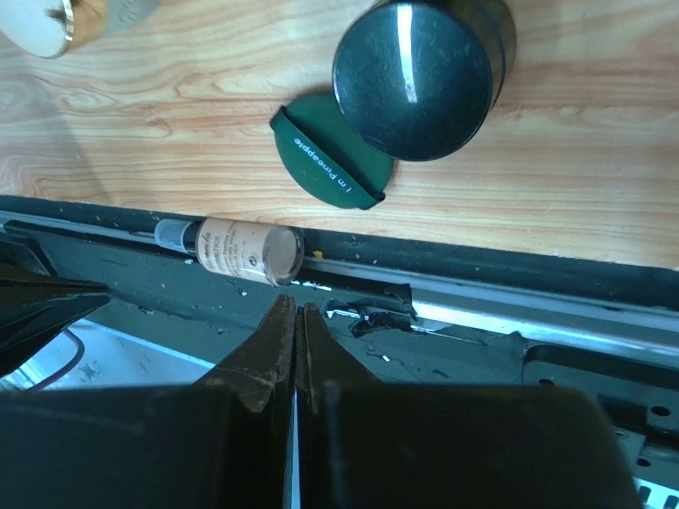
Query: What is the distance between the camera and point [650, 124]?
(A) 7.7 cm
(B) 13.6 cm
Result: B
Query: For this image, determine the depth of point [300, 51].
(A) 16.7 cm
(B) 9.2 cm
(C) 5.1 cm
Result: A
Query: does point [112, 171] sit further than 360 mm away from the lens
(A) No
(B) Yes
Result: A
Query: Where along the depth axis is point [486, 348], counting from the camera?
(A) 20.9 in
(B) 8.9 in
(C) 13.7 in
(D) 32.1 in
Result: B
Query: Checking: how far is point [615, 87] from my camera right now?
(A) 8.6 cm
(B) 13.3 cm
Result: B
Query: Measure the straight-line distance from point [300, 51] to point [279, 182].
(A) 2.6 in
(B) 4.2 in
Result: A
